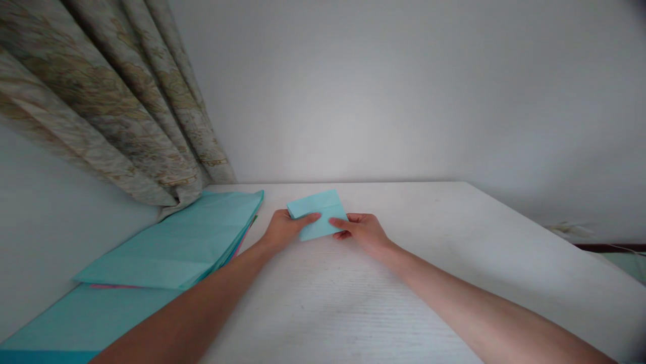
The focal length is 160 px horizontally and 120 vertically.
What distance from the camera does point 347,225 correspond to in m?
0.295

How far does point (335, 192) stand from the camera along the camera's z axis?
0.327m

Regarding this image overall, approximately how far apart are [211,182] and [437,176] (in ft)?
2.586

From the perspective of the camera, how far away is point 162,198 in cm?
34.3

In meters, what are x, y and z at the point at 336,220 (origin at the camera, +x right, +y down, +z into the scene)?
(0.036, 0.113, 0.310)

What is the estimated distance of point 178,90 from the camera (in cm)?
30.2

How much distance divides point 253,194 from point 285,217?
23.1 centimetres

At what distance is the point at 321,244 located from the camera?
0.314 meters

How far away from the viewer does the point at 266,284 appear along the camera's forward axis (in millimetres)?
254

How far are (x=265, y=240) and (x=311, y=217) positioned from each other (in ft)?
0.315

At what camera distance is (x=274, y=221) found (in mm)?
290

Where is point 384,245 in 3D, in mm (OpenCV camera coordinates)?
(107, 146, 254)

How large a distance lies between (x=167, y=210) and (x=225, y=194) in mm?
133

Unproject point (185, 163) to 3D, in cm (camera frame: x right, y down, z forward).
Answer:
(-28.3, -3.7, 33.2)

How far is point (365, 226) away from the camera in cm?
27.8

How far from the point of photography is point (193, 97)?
34.8 centimetres
